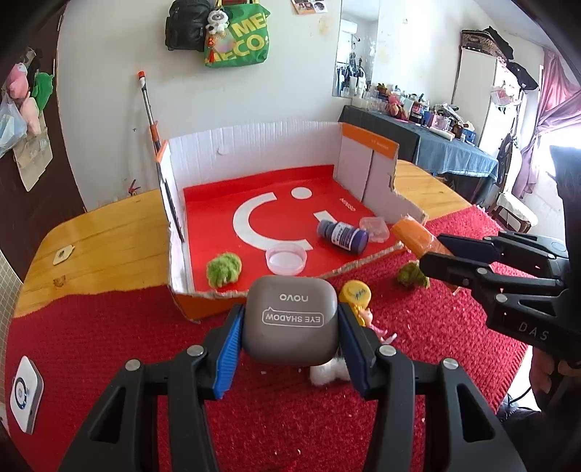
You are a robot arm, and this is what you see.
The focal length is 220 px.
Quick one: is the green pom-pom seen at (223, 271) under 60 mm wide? yep
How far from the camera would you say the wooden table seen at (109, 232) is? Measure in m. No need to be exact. ~0.27 m
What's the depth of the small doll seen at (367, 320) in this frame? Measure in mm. ~177 mm
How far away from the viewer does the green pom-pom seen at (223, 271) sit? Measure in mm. ~193 mm
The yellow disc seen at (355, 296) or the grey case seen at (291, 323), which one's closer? the grey case
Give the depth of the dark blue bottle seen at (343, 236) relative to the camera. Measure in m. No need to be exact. ~0.24 m
